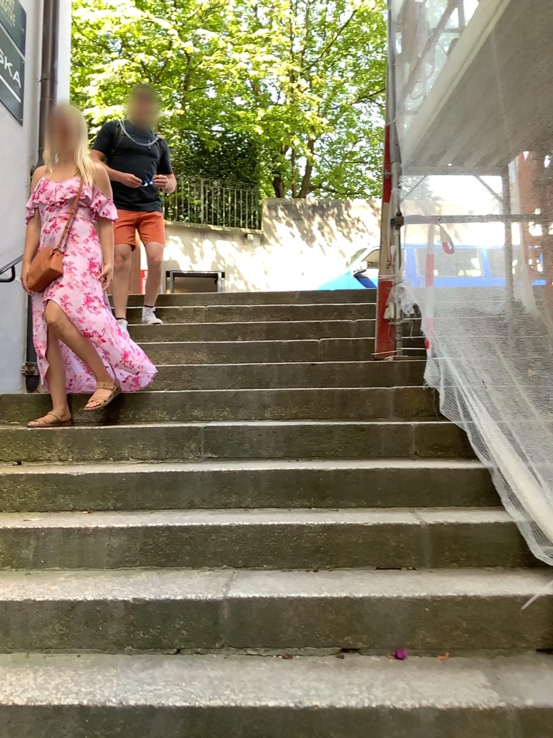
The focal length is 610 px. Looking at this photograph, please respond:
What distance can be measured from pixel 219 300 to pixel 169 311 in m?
0.44

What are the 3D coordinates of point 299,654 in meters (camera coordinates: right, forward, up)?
(0.07, 1.88, -0.88)

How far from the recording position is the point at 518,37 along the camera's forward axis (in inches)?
84.3

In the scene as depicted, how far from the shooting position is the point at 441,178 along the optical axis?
9.85 ft

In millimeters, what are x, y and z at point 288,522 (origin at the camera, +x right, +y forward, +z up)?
(39, 2303, -580)

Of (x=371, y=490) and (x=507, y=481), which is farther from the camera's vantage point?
(x=371, y=490)

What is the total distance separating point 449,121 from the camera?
9.48ft

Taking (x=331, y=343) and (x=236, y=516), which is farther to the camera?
(x=331, y=343)

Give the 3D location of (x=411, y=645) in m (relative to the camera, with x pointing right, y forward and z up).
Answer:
(0.42, 1.90, -0.86)

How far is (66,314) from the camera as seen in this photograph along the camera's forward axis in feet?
9.88

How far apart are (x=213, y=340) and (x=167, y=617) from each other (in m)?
2.47

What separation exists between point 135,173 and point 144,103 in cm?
49

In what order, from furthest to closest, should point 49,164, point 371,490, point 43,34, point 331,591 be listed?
1. point 43,34
2. point 49,164
3. point 371,490
4. point 331,591

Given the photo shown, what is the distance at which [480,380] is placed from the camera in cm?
252

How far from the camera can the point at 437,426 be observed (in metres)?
3.03

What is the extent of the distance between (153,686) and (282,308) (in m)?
3.28

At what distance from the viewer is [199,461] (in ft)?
9.32

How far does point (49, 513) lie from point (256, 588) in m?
1.00

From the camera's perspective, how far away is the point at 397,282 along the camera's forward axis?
12.5 feet

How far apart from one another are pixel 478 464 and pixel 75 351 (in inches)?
79.7

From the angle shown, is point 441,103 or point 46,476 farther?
point 441,103

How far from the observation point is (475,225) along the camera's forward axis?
2.59 m

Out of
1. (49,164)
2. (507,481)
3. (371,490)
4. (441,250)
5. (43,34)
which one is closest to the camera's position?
(507,481)
